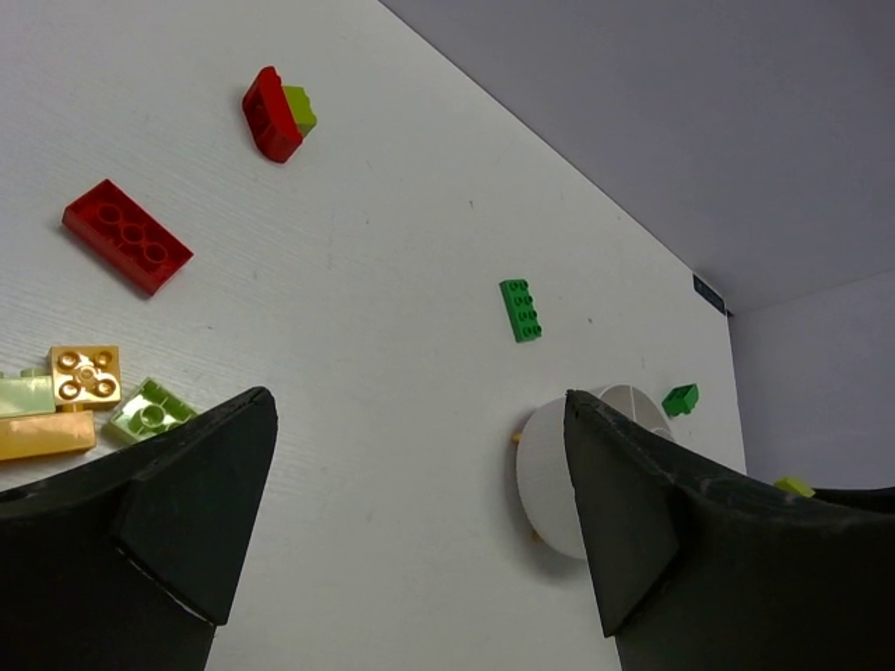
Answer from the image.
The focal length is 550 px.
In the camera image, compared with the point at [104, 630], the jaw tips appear higher.
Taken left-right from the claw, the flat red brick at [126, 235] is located 7.2 in to the left.
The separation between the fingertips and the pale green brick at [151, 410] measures 8.7 in.
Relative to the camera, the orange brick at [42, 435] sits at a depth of 10.4 in.
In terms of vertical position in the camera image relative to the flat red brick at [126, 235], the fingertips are further down.
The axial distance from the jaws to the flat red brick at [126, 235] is 6.8 in.
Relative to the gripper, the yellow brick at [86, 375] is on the left.
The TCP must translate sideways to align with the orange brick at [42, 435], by 7.3 in to the left.
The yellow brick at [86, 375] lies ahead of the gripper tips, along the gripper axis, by 3.4 in.
